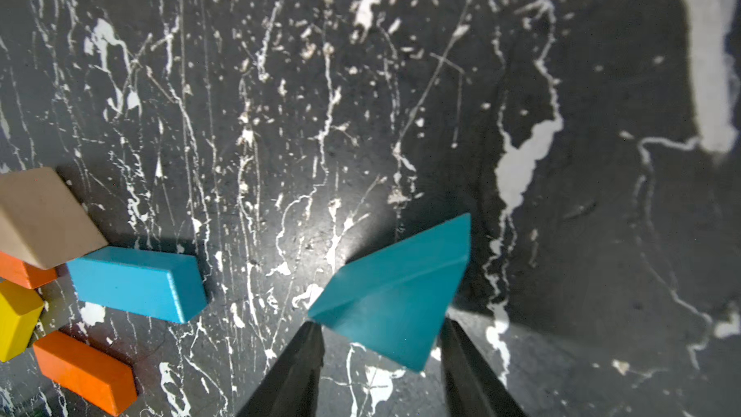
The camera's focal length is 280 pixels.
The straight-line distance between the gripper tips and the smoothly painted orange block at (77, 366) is 25.0 cm.
